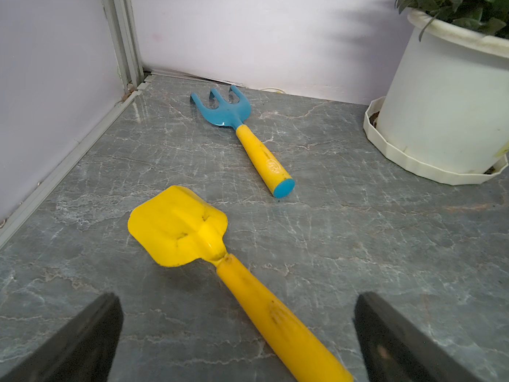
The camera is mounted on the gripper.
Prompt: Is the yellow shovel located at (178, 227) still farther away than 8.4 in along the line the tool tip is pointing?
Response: no

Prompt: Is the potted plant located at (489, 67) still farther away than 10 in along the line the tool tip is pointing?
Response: no

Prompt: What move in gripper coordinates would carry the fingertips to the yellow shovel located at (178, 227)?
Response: left: 4.5 cm, down: 4.4 cm and forward: 9.5 cm

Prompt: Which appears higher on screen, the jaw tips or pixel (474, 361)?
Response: the jaw tips

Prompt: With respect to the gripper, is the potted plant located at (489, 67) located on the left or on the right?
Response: right

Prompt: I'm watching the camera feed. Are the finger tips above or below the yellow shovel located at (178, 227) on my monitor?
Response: below

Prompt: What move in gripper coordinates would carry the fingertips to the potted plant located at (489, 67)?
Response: right: 21.6 cm, up: 6.4 cm and forward: 15.7 cm

